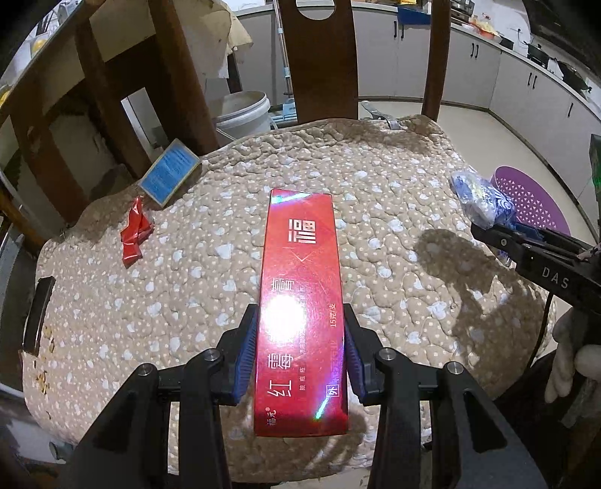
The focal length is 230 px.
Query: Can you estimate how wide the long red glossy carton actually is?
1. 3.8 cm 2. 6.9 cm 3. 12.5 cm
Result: 1
